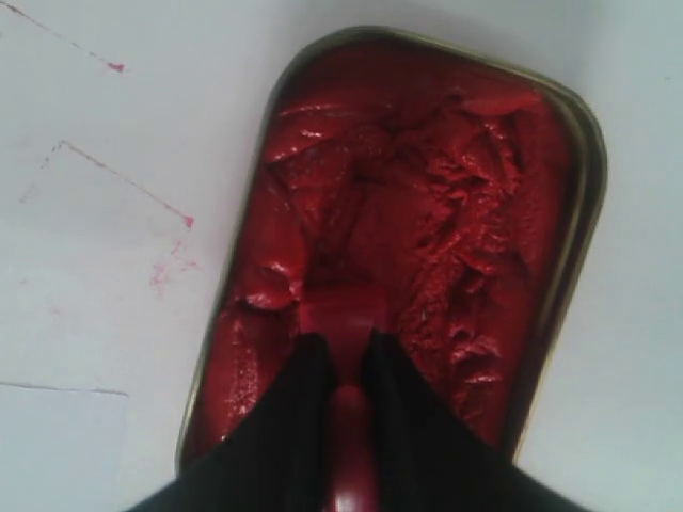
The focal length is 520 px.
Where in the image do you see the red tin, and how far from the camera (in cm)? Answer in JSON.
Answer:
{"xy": [428, 192], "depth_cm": 11.6}

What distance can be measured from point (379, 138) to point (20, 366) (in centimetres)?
11.5

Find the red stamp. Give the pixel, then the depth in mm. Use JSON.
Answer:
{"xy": [343, 313], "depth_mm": 110}

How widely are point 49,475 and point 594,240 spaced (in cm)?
16.4

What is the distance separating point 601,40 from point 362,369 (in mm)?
102

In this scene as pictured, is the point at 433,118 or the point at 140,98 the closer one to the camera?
the point at 433,118

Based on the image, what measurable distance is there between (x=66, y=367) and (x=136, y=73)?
8.1cm

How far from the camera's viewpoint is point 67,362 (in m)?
0.144

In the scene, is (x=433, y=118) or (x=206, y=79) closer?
(x=433, y=118)

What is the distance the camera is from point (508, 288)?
115mm

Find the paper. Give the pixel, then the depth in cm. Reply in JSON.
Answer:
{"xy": [52, 454], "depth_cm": 14.7}

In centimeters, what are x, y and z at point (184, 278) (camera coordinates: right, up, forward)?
(-4.2, -1.3, 14.3)

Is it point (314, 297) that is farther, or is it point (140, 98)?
point (140, 98)

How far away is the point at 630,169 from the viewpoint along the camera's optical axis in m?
0.141

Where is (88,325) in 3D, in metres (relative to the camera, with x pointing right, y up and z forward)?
(-0.068, -0.025, 0.143)

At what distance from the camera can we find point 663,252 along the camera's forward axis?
0.146 meters

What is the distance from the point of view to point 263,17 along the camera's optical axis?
0.135m

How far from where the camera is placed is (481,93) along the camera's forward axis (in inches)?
4.34

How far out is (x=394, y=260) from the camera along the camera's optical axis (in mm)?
118

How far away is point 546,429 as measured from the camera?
0.152 m
